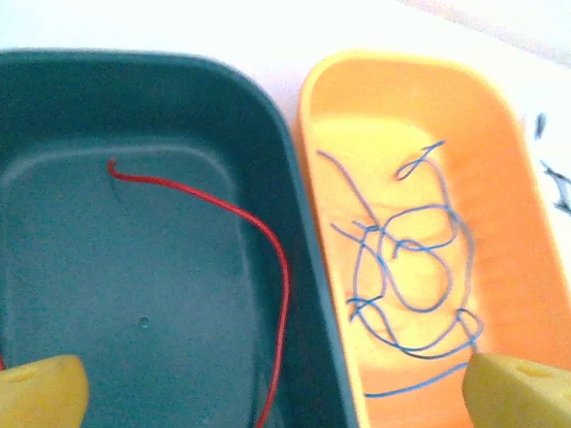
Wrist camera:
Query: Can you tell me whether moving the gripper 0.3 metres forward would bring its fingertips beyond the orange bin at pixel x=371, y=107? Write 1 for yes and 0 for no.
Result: 1
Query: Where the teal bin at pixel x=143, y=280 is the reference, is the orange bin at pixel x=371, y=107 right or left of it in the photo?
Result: right
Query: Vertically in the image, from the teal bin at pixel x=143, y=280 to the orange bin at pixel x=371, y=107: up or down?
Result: up
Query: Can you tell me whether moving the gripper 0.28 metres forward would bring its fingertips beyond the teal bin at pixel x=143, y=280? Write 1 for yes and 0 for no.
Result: 1
